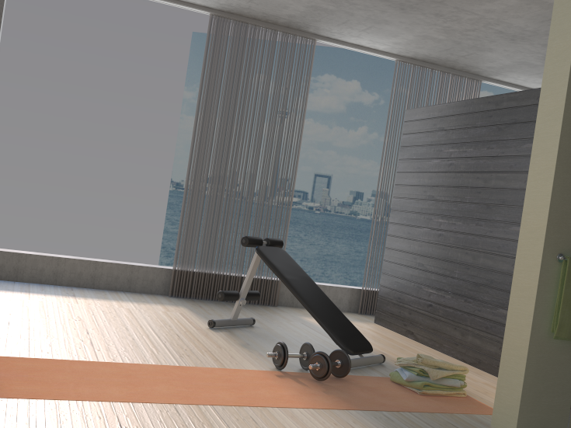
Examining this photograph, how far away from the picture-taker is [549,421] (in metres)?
3.59

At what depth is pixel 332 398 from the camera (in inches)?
149

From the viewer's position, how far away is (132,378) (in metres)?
3.61

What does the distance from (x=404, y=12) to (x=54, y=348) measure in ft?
12.5

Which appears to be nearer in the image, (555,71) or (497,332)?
(555,71)

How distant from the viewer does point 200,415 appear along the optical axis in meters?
3.18

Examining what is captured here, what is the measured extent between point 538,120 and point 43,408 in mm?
2829

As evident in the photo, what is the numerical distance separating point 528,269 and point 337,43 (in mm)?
4022

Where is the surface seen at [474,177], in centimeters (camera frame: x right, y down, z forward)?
(154, -30, 561)

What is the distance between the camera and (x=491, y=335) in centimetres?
515

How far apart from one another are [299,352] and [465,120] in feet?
8.58

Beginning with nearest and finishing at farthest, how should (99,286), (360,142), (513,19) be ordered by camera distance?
1. (513,19)
2. (99,286)
3. (360,142)

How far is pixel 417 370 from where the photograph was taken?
13.7 feet

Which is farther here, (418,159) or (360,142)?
(360,142)

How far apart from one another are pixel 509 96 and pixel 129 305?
3513 millimetres

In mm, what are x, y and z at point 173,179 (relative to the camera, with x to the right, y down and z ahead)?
(-6097, -1906, 37681)

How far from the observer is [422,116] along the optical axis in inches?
256

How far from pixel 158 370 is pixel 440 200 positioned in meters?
3.17

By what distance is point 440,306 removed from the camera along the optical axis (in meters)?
5.81

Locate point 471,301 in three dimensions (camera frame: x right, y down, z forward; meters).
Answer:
(1.47, 0.69, 5.42)

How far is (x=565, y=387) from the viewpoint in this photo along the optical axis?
3614mm

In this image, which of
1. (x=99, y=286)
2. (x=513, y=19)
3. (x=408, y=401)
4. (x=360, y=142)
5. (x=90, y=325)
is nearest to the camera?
(x=408, y=401)

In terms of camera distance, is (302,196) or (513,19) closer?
(513,19)
